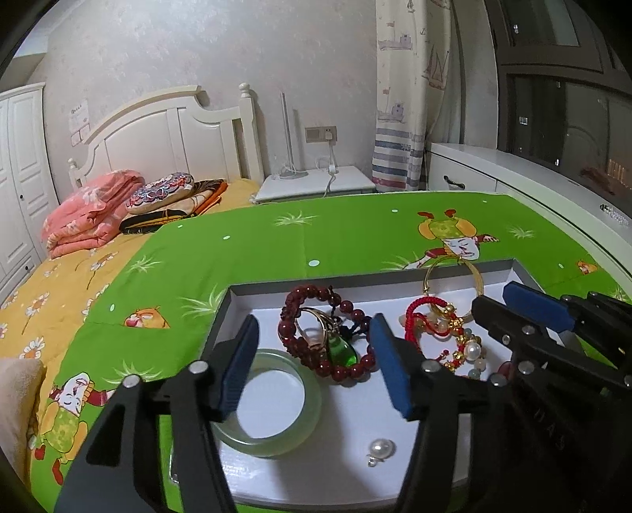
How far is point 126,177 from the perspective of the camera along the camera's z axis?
3.518ft

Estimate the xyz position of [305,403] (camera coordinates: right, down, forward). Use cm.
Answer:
(-0.5, 8.5, 12.6)

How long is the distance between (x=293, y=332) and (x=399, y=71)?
3.786ft

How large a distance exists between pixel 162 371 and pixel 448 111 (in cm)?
110.1

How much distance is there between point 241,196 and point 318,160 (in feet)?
1.687

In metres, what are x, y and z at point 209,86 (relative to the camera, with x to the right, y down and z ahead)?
(-0.592, -0.972, 1.021)

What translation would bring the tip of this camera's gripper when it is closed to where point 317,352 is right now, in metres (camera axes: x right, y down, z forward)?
(0.002, 0.026, 0.019)

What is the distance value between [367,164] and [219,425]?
4.754 feet

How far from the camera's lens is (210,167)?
1.253 meters

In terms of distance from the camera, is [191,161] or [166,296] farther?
[191,161]

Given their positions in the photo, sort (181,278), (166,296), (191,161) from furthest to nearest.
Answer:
1. (191,161)
2. (181,278)
3. (166,296)

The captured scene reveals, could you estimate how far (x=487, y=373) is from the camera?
134mm

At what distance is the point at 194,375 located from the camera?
0.218ft

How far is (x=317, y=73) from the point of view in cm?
104.0

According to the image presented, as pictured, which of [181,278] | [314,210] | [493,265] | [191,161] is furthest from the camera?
[191,161]

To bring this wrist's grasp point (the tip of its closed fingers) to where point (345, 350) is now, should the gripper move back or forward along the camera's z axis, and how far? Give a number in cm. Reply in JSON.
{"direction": "forward", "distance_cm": 2.8}

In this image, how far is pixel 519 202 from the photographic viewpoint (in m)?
0.399

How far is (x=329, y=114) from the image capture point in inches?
46.18

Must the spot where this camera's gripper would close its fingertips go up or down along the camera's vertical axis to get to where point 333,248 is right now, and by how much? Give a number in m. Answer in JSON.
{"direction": "up", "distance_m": 0.049}

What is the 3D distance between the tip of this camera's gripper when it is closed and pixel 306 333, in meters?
0.067

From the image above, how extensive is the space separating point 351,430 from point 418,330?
9.6 centimetres

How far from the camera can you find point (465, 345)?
15.0 centimetres

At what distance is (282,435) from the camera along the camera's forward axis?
10.9 cm

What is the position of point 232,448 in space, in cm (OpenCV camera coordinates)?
(-5.3, 12.2, 11.5)

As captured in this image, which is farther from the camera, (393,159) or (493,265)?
(393,159)

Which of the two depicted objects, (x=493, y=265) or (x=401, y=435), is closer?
(x=401, y=435)

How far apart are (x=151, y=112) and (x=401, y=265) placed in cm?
156.5
